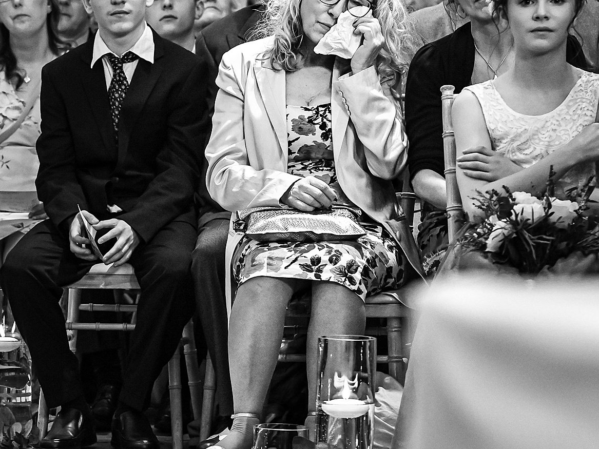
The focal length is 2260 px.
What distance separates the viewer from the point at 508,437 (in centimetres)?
140

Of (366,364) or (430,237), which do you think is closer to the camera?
(366,364)

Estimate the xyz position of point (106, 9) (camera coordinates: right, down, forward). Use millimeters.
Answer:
(-690, -769, 8073)

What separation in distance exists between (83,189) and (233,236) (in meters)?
1.19

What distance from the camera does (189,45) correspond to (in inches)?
381

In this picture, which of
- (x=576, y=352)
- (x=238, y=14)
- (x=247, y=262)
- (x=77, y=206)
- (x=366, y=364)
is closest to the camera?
(x=576, y=352)

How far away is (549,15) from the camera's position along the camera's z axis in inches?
250

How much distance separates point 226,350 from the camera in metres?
7.13

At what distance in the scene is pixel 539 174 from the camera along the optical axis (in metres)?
6.06

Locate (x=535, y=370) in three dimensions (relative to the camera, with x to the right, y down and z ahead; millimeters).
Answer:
(144, 89, 1388)

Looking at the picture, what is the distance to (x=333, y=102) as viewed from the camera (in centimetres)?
695

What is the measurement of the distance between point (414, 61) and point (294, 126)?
562mm

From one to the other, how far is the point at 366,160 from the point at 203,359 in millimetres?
1429

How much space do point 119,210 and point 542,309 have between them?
6.33 meters

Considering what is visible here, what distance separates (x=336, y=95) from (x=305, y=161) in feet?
0.73

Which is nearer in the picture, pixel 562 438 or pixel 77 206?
pixel 562 438

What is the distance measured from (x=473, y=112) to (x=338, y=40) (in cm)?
66

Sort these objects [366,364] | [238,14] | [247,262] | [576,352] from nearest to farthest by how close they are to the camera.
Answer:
[576,352] < [366,364] < [247,262] < [238,14]

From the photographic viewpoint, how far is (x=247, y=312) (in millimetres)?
6207

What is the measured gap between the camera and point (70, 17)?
1022cm

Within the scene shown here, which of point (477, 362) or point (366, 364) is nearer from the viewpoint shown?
point (477, 362)

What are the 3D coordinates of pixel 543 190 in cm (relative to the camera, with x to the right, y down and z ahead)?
(65, -9, 601)

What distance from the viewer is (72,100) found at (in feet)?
26.1
